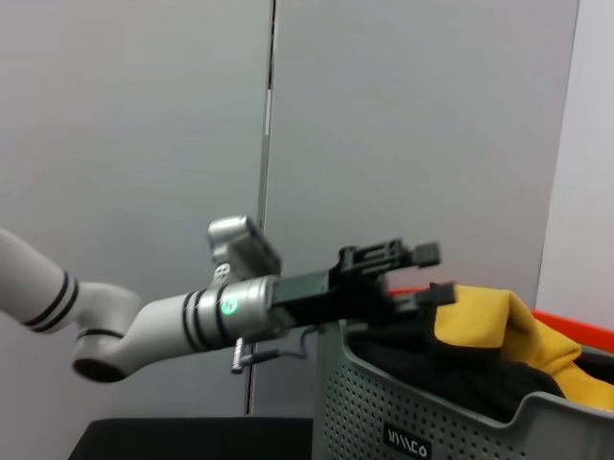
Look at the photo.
<question>Checking: how far is the towel at pixel (489, 321) from my camera right now in cm? Reply in plain English.</question>
<answer>The camera is 51.5 centimetres from the towel at pixel (489, 321).</answer>
<question>What's the z-distance of point (118, 322) from the camera in cm? Reply in plain English.</question>
<answer>About 48.7 centimetres.</answer>
<question>I want to know how far point (580, 80) is from the camera. In cm, please. Reply in plain English.</question>
<answer>That's 80.0 centimetres.</answer>
<question>Could you check if point (331, 283) is closer to the camera than 20 centimetres?</question>
<answer>Nope</answer>
<question>Quick one: depth of point (235, 192) in cm? Reply in plain English.</question>
<answer>About 72.7 centimetres from the camera.</answer>
<question>Camera-to-point (494, 265) range in cm? Reply in plain English.</question>
<answer>84.3 centimetres or so.</answer>
<question>If you stretched a string from the towel at pixel (489, 321) straight to point (235, 192), how long would it be in cm? Reply in plain English.</question>
<answer>Just about 35.5 centimetres.</answer>
